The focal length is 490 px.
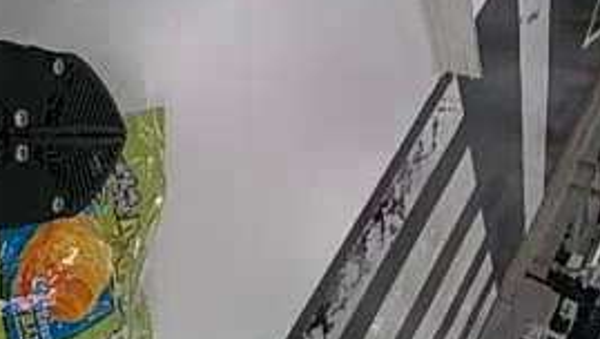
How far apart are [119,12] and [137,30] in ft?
0.04

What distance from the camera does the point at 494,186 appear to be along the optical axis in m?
4.09

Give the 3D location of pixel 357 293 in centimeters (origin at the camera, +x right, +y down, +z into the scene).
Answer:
(29.3, 63.5, 258.3)

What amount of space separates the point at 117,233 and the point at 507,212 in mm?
5061

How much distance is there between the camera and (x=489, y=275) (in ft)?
16.75

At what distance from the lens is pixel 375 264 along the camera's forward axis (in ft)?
8.70

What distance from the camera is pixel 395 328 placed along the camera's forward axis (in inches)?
129.87

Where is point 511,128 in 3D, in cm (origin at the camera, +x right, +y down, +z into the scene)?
(166.6, -33.4, 391.9)

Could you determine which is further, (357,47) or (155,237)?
(357,47)

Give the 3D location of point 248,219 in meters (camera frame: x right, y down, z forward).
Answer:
(-0.040, 0.038, 0.372)

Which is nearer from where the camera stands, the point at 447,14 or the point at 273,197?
the point at 273,197

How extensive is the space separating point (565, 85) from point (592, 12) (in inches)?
30.48

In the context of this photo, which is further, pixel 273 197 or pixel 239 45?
pixel 273 197

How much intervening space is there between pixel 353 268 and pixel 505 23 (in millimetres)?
1814

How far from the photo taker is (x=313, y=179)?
0.42m

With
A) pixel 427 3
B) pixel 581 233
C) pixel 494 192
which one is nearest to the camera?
pixel 427 3

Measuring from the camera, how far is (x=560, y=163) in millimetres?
6270

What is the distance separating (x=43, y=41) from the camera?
20.7 centimetres

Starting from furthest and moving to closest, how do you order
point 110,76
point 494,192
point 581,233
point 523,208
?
point 581,233 > point 523,208 > point 494,192 > point 110,76

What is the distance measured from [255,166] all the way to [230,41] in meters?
0.10

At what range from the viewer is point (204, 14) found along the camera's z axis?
273 millimetres

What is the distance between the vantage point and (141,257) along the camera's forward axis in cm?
28.5

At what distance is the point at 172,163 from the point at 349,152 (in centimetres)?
20.3
